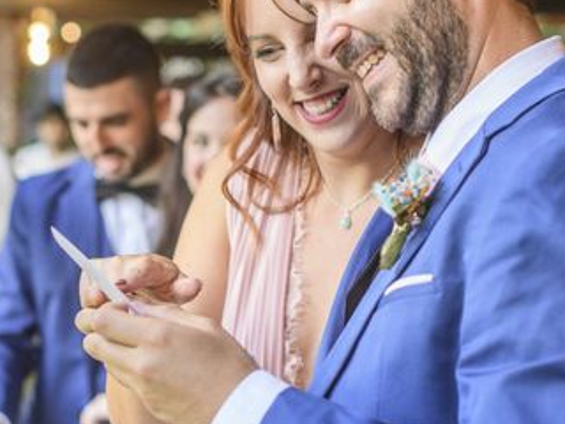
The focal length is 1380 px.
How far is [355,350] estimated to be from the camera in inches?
57.4

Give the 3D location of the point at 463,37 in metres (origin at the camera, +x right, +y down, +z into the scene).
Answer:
(0.19, -0.19, 1.47)

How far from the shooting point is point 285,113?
6.78 feet

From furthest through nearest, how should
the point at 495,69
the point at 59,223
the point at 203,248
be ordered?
the point at 59,223, the point at 203,248, the point at 495,69

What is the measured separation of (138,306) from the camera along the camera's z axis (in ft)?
4.69

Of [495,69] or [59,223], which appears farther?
[59,223]

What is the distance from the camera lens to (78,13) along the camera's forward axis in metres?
12.1

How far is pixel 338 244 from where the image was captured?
2089mm

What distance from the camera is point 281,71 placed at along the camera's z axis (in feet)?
6.72

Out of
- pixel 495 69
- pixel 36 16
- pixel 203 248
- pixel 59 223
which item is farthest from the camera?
pixel 36 16

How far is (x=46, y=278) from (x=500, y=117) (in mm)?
2040

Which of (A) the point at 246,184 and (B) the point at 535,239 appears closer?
(B) the point at 535,239

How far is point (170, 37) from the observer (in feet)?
44.3

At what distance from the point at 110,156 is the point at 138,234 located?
0.80 feet

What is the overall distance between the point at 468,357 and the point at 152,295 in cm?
50

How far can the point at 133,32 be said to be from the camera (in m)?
3.53

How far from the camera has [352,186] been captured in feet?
6.86

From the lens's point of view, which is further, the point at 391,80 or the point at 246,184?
the point at 246,184

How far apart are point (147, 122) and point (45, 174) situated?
0.96ft

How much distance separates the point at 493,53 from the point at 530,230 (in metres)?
0.29

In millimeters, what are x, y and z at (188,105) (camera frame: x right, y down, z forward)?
(-241, -273, 3527)

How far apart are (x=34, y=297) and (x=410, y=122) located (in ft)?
6.60

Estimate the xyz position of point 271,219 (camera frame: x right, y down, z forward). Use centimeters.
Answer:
(-2, 1, 211)
